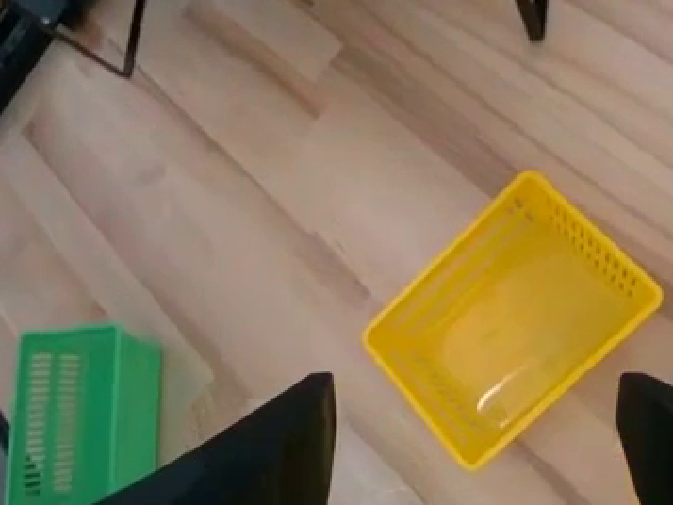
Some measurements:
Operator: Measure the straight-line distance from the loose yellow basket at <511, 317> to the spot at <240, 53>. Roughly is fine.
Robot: Around 0.34 m, point to point.
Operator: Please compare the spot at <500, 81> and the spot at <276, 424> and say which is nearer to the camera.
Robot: The spot at <276, 424>, it seems.
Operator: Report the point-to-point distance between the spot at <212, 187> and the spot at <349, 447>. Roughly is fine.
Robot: ~0.26 m
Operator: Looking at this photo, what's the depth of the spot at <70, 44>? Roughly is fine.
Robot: Around 0.68 m.
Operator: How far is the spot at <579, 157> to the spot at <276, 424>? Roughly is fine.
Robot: Estimated: 0.38 m.
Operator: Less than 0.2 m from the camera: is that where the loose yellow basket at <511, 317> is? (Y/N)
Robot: N.
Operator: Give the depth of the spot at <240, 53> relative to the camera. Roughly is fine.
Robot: Its depth is about 0.57 m.
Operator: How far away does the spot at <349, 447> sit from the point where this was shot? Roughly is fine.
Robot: 0.44 m from the camera.
